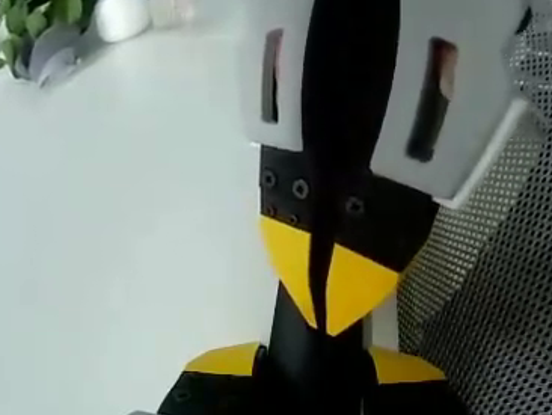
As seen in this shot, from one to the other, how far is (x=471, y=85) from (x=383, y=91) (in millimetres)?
25

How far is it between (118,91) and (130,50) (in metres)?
0.15

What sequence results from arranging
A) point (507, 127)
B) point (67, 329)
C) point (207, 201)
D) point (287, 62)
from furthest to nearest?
1. point (207, 201)
2. point (67, 329)
3. point (287, 62)
4. point (507, 127)

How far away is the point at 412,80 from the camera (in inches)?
2.53

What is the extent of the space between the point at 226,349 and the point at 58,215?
171 millimetres

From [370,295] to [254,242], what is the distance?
80 mm

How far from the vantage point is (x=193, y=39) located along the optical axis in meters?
0.41

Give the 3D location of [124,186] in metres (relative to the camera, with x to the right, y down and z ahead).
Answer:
(-0.108, -0.013, 0.207)

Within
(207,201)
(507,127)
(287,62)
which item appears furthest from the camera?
(207,201)

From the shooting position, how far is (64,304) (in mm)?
147

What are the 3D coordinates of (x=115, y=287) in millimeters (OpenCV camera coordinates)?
(-88, 44, 155)

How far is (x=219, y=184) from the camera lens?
20.0cm

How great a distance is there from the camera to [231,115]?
25.7 cm

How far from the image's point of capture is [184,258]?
0.17 m

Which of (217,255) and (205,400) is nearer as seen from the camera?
(205,400)

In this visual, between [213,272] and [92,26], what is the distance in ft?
1.95

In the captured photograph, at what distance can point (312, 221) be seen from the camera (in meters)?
0.10

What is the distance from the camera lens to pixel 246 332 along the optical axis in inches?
5.37

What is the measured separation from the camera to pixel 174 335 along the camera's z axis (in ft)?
0.45

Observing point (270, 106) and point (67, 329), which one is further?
point (67, 329)

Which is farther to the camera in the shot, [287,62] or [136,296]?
[136,296]

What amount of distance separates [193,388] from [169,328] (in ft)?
0.21

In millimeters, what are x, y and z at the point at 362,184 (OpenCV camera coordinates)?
(24, -6, 87)
